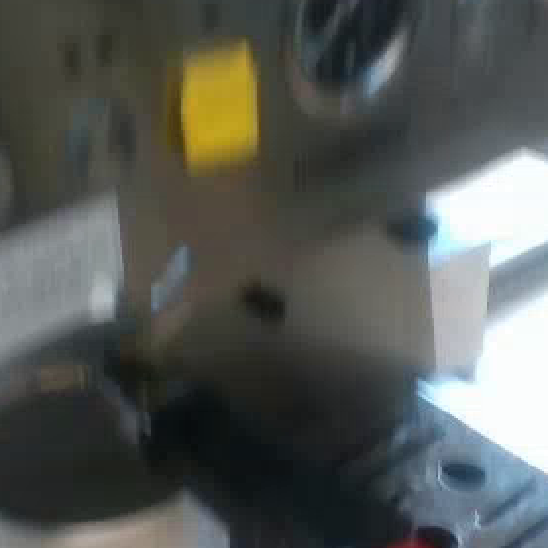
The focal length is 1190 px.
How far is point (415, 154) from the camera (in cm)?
30.4
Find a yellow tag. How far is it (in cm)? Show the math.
Pixel: (219, 77)
Edges: (215, 47), (221, 163)
Size in pixels = √((221 − 215)² + (163 − 47)²) = 116 px
Real size ≈ 2.5 cm
Depth = focal length × real size / size in pixels = 1190 × 2.5 / 116 = 25.6 cm
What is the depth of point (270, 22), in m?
0.26
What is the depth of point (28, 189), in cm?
23.2
